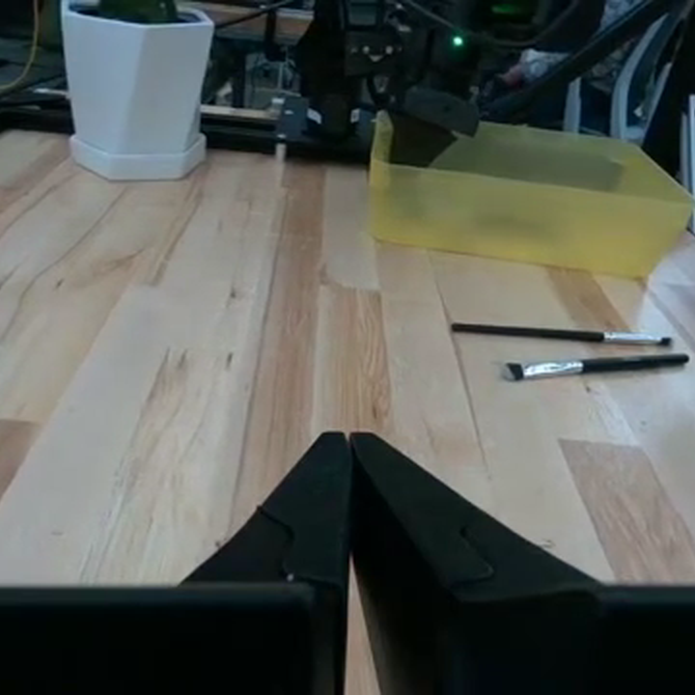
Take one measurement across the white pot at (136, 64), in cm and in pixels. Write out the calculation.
True span ≈ 11.7 cm
Edge pixels: (70, 88), (199, 96)
Span in the image = √((199 - 70)² + (96 - 88)²) = 129 px
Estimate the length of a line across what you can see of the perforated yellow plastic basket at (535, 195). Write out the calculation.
True span ≈ 24.3 cm
Edge pixels: (371, 172), (688, 217)
Span in the image = √((688 - 371)² + (217 - 172)²) = 320 px
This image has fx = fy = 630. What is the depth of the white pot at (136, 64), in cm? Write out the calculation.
Depth = focal length · true span / span in the image = 630 · 11.7 / 129 = 57.1 cm
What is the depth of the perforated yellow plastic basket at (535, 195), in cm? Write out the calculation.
Depth = focal length · true span / span in the image = 630 · 24.3 / 320 = 47.8 cm
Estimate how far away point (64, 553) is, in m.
0.25
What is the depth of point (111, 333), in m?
0.38
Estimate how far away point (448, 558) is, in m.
0.06
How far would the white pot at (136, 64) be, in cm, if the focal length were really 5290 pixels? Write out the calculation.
Depth = focal length · true span / span in the image = 5290 · 11.7 / 129 = 479.8 cm
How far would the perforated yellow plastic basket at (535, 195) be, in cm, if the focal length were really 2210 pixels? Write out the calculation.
Depth = focal length · true span / span in the image = 2210 · 24.3 / 320 = 167.8 cm
